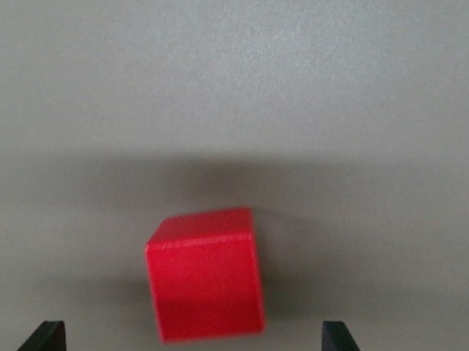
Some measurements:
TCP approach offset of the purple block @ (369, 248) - no purple block visible
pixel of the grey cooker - grey cooker not visible
